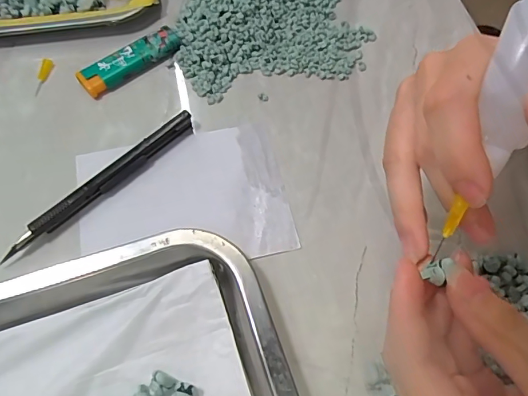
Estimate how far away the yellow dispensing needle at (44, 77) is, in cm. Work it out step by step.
Edge pixels: (50, 59), (36, 95)
Physical size ≈ 2.9 cm
Size in pixels = √((50 - 36)² + (95 - 59)²) = 39 px
Focal length ≈ 440 px
Depth = focal length · physical size / size in pixels = 440 · 2.9 / 39 = 32.7 cm
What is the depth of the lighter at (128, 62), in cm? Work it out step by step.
Edge pixels: (82, 87), (178, 34)
Physical size ≈ 8.3 cm
Size in pixels = √((178 - 82)² + (87 - 34)²) = 110 px
Depth = focal length · physical size / size in pixels = 440 · 8.3 / 110 = 33.2 cm
